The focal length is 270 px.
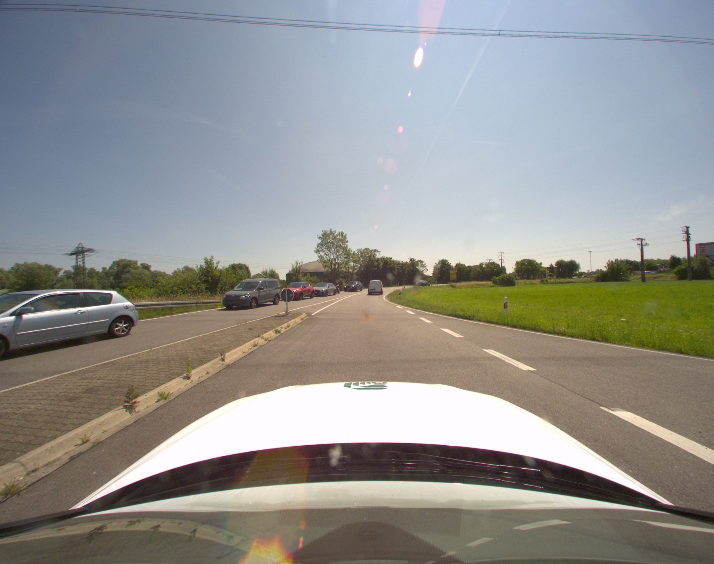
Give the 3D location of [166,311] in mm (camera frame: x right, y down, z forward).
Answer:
(-9714, 1517, 13256)

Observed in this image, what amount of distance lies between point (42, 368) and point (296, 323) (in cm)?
610

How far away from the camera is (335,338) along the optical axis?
7357 millimetres

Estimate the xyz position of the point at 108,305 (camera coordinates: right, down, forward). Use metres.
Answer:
(-7.18, 0.69, 7.57)

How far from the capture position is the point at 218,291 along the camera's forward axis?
94.8ft

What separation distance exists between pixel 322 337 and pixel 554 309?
52.4 ft

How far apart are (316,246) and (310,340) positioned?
3881 centimetres

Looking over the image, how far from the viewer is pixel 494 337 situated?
7459mm

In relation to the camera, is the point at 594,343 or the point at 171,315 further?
the point at 171,315

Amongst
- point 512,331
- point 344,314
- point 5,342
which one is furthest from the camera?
point 344,314

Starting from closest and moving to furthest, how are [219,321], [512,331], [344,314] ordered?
[512,331] < [219,321] < [344,314]

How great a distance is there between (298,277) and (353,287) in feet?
29.2

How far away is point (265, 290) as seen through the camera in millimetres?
17209

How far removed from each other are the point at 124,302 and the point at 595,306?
2506 centimetres

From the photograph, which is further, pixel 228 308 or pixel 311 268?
pixel 311 268

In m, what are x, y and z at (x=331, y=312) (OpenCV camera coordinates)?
(-1.55, 1.62, 13.45)

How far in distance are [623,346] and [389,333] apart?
18.8ft

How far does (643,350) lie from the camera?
6070 mm

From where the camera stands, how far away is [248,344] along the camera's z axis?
641cm

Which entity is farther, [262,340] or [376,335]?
[376,335]

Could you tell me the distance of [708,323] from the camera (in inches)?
405

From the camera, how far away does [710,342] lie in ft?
21.3

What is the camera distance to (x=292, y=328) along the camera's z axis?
8.96 m
